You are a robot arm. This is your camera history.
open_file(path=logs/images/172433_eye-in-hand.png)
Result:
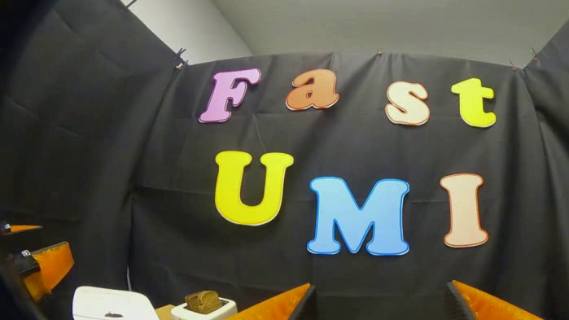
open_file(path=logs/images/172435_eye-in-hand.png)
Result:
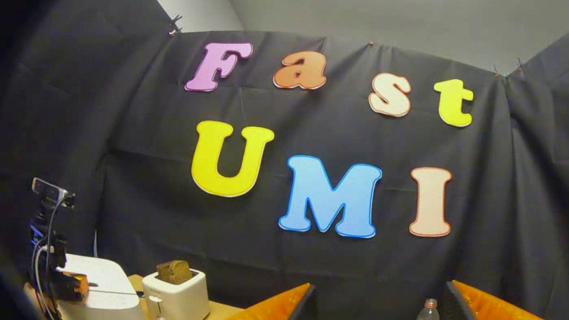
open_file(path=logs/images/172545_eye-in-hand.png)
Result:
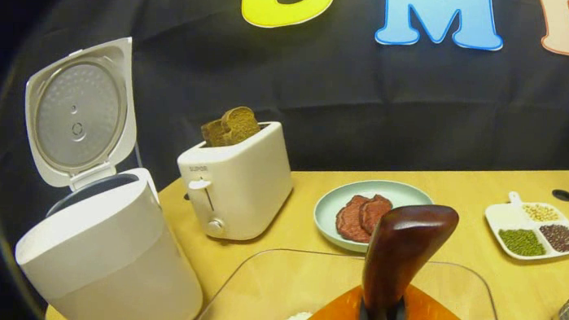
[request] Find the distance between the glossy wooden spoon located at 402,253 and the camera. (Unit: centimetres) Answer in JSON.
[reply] {"result_cm": 7.8}
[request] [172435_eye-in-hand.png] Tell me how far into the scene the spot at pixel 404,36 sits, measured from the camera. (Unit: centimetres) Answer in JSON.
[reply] {"result_cm": 222.8}
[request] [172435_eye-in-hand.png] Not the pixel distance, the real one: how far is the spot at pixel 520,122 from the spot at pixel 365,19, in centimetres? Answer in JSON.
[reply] {"result_cm": 204.7}
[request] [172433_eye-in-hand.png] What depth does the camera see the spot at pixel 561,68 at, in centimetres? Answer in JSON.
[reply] {"result_cm": 54.7}
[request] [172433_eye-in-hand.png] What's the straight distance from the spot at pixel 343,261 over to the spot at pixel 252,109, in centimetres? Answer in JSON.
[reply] {"result_cm": 80.2}
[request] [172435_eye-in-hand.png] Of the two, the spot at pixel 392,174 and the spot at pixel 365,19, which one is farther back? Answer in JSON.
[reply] {"result": "spot at pixel 365,19"}
